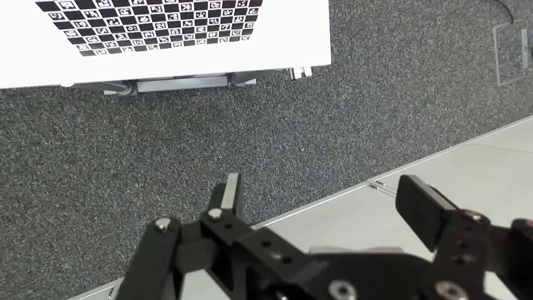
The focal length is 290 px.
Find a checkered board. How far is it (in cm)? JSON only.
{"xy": [108, 26], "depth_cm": 39.9}
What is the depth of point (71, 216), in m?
1.206
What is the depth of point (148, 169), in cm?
124.3
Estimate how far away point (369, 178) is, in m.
1.521
